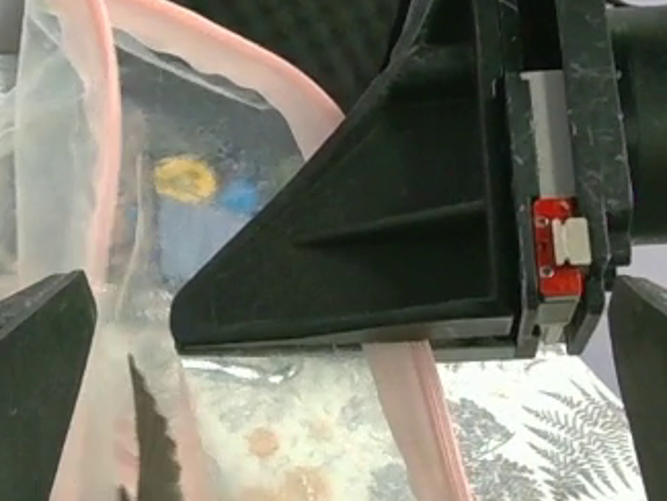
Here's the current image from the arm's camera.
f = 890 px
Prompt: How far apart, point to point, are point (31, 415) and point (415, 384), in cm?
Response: 9.2 centimetres

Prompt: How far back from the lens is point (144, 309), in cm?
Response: 20.9 centimetres from the camera.

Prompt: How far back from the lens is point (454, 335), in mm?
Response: I'd estimate 190 millimetres.

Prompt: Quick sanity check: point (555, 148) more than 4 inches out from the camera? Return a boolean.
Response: true

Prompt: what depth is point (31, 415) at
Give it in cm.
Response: About 12.6 centimetres from the camera.

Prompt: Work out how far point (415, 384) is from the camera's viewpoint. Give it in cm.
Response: Estimated at 19.5 centimetres.

